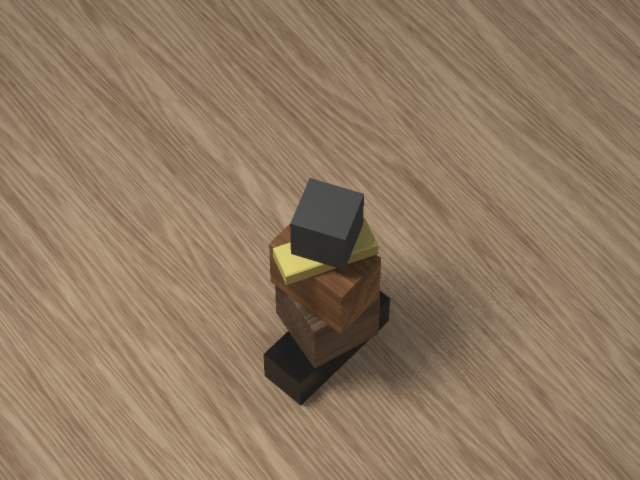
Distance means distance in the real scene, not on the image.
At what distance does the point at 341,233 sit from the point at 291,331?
14.6 centimetres

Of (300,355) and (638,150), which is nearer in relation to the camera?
(300,355)

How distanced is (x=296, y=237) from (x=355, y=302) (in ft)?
0.23

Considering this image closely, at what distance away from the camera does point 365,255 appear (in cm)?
135.1

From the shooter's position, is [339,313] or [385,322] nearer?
[339,313]

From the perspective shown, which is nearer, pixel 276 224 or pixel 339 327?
pixel 339 327

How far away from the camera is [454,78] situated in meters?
1.59

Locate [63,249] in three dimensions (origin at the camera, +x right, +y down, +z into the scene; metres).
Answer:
(-0.185, 0.007, 1.512)

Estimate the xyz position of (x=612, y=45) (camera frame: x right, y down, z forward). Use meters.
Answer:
(0.224, -0.149, 1.609)

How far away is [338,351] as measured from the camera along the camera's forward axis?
1.42 meters

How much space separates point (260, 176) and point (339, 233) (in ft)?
0.81

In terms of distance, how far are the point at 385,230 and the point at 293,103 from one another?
131 mm

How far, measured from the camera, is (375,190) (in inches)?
60.59

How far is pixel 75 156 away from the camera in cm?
155.5

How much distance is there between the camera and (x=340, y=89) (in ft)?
5.21

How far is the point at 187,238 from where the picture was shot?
151.7cm

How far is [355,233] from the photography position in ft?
4.38
